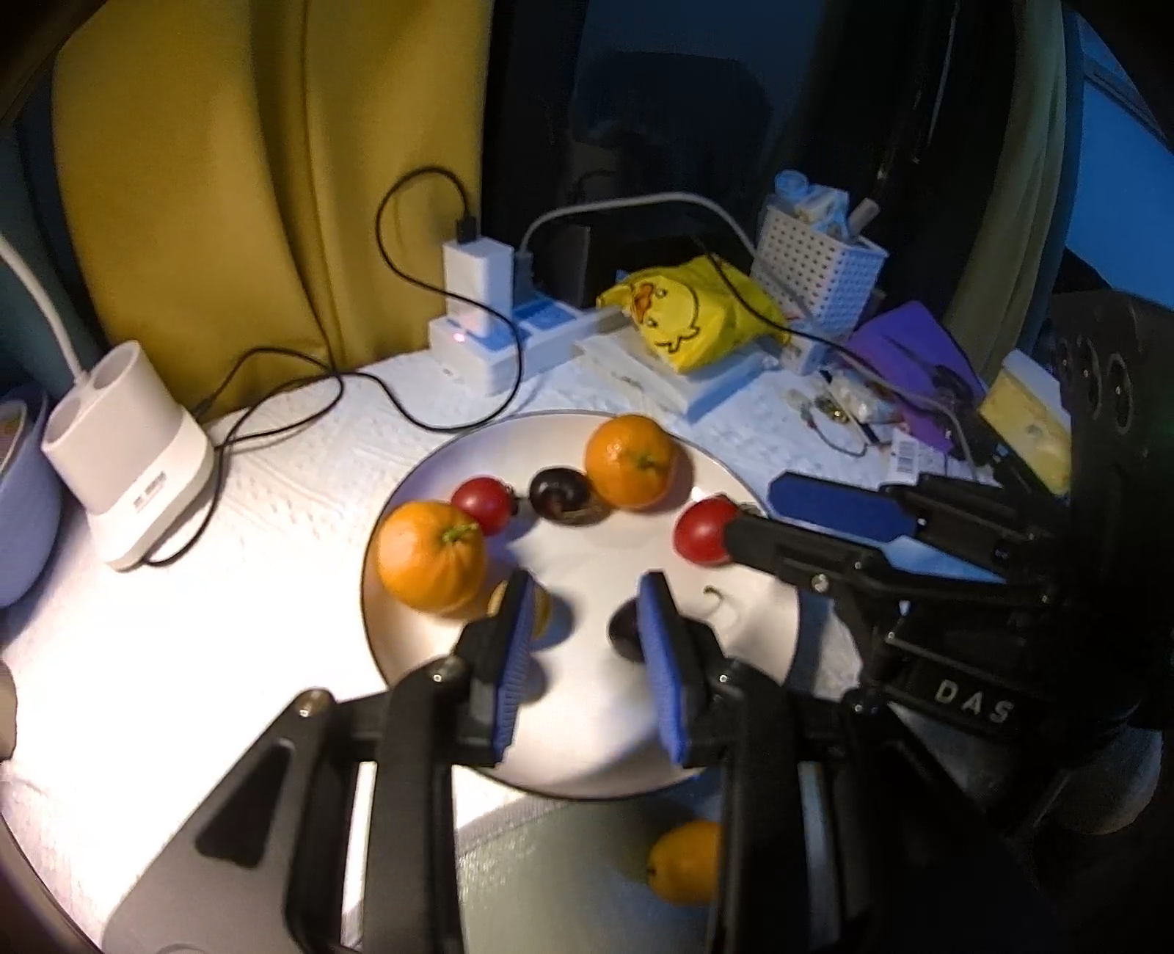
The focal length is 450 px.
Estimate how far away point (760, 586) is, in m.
0.184
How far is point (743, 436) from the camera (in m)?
0.282
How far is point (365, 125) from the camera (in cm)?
16.7
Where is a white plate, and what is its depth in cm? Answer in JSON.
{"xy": [585, 740], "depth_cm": 14.5}
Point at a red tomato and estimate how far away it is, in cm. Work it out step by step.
Position in the image: (698, 534)
Edge pixels: (697, 563), (711, 497)
Size in pixels = √((711 - 697)² + (563 - 497)²) = 67 px
Real size ≈ 3.0 cm
Distance from the camera = focal length · real size / size in pixels = 450 · 3.0 / 67 = 20.1 cm
